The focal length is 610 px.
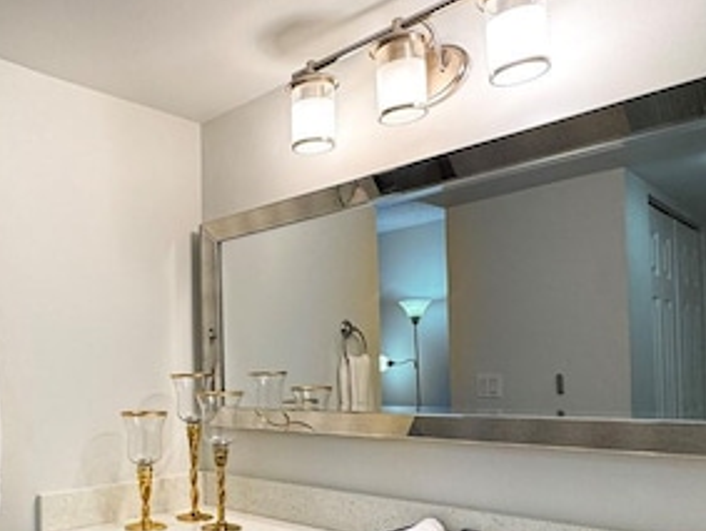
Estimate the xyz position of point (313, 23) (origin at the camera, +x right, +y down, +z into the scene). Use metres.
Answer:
(-0.13, -0.56, 1.60)

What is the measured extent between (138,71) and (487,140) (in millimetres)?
918

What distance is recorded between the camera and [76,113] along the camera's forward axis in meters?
1.69

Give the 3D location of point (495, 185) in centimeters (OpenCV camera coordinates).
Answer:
(28, -15, 151)

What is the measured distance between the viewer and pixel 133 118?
1857mm

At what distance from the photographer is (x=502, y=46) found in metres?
1.35

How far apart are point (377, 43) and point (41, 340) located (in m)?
1.08

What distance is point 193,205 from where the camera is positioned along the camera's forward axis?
201cm

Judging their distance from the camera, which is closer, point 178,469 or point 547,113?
point 547,113

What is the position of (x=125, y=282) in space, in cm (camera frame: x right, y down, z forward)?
(-69, 5, 174)

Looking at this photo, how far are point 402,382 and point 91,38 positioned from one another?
1.14 meters

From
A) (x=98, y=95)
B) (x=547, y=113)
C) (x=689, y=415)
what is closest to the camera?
(x=689, y=415)

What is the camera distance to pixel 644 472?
128cm

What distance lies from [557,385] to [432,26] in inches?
34.1

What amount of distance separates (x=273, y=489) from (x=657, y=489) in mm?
917

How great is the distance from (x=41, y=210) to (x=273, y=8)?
76cm

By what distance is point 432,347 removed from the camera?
154 cm

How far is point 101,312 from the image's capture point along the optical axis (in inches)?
64.9

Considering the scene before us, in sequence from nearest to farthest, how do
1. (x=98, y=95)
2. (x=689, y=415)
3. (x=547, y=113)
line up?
(x=689, y=415) < (x=547, y=113) < (x=98, y=95)

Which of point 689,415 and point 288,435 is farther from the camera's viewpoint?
point 288,435

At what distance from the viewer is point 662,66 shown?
1381mm

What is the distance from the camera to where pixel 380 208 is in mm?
1656
